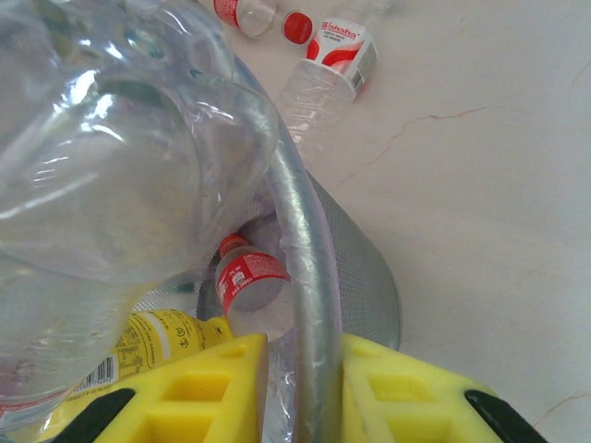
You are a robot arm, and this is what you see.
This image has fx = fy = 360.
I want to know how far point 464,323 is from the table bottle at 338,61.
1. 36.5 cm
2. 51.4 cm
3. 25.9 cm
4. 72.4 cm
3
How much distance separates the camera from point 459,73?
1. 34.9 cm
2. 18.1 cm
1
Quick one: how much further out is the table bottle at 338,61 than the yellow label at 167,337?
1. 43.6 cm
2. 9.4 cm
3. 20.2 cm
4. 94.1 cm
2
